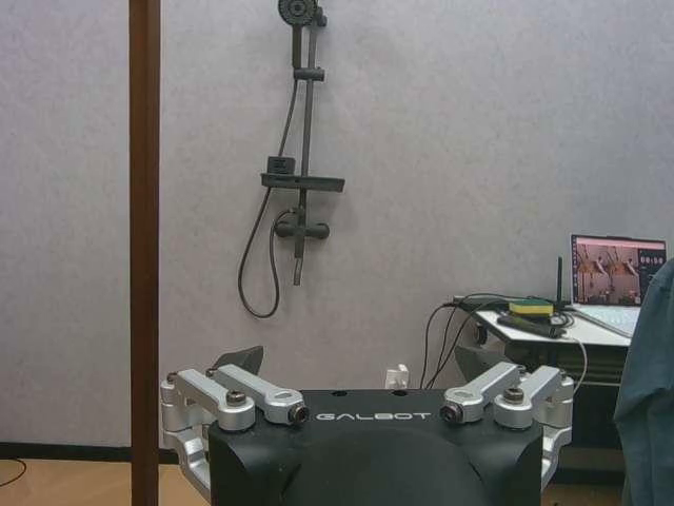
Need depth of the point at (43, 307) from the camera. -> Somewhere near 155.6 centimetres.
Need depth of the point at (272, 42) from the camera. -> Somewhere near 144.7 centimetres.
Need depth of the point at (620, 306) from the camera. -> Somewhere near 136.0 centimetres.
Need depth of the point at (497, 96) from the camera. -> Somewhere near 148.5 centimetres.
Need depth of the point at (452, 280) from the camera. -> Somewhere near 156.7 centimetres.
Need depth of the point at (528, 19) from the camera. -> Somewhere near 145.3 centimetres.
